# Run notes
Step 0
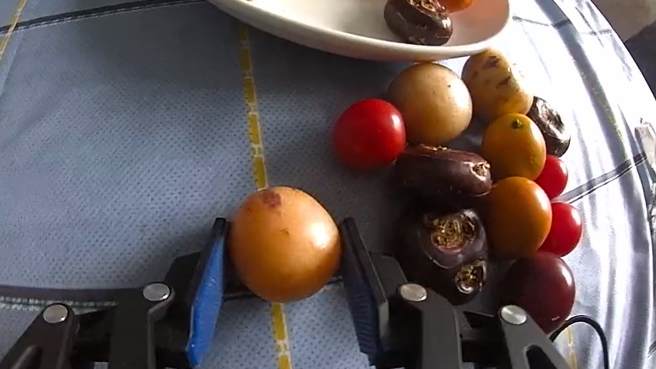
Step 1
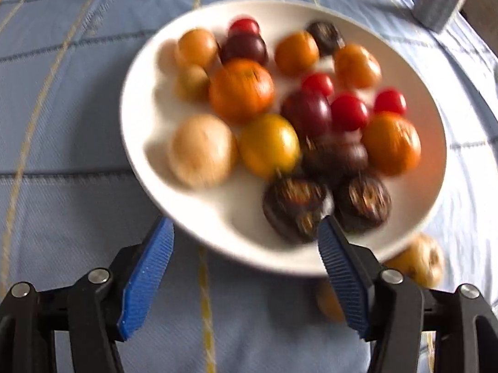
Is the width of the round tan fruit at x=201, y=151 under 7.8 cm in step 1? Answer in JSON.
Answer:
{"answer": true}
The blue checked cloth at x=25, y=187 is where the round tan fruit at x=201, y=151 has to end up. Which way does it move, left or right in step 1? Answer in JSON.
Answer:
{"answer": "left"}
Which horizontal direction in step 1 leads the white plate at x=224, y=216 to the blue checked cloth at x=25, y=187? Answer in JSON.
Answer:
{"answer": "left"}
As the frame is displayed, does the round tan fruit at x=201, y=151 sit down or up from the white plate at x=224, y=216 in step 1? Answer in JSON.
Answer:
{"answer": "up"}
